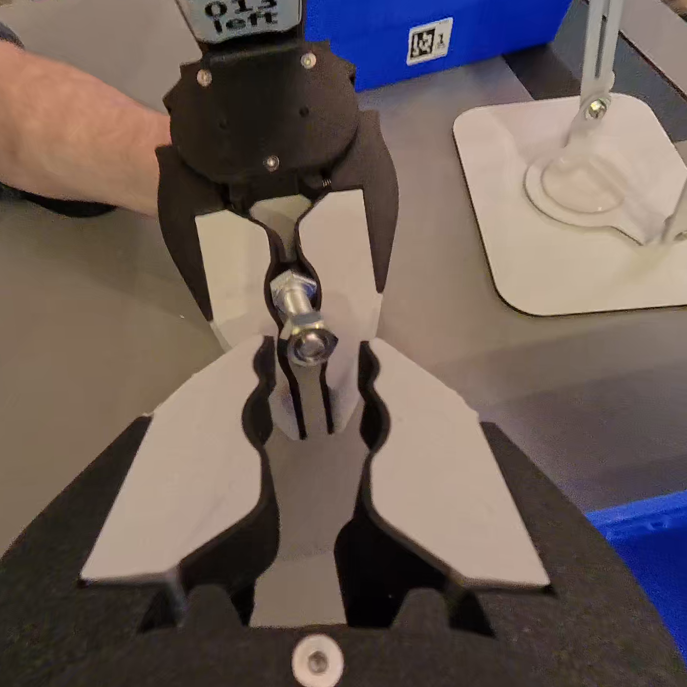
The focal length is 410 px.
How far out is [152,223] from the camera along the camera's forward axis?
354 mm

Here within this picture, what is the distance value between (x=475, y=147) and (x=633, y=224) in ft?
0.461

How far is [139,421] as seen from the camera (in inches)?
3.40

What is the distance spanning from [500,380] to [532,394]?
0.020 meters

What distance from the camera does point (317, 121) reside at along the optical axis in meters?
0.162

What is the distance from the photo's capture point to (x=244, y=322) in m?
0.153

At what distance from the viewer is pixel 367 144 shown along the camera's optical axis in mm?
167

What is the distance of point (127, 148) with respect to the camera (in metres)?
0.264

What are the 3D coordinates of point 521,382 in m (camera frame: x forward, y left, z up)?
(0.278, -0.115, -0.028)

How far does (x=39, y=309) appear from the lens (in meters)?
0.320

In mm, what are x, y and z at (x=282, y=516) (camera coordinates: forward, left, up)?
(238, 38, -105)

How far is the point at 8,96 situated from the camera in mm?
271

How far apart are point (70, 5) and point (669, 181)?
71.9 centimetres

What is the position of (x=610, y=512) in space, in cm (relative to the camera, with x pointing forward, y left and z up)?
(14.3, -9.0, -5.8)

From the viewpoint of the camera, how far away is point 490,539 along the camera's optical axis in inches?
2.64
